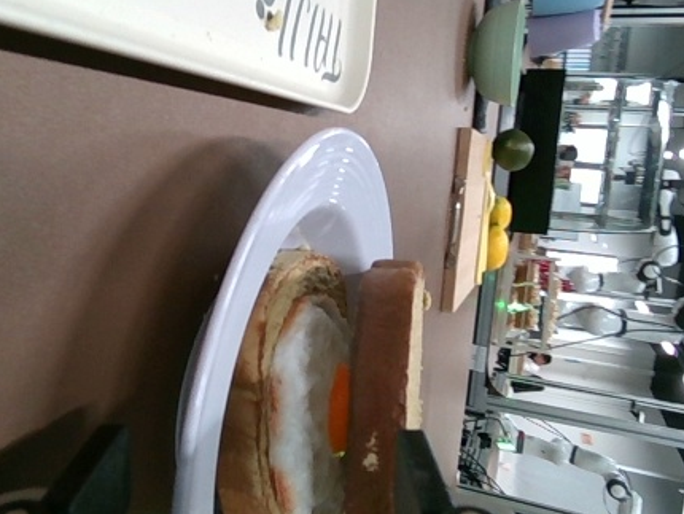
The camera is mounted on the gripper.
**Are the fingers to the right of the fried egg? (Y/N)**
N

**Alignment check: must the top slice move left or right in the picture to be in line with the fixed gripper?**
left

